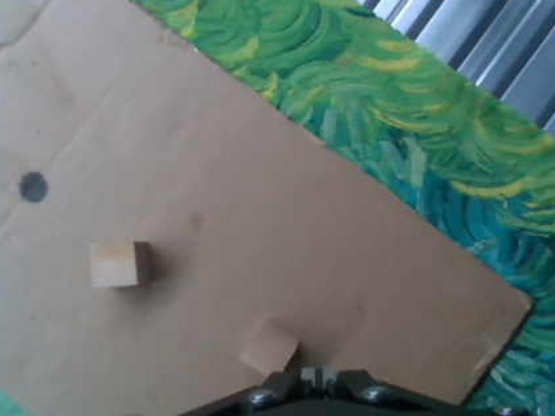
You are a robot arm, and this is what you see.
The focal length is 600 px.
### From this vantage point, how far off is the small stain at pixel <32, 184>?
445 mm

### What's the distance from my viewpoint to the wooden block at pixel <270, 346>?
412 mm

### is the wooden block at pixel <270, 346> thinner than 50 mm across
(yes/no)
Yes

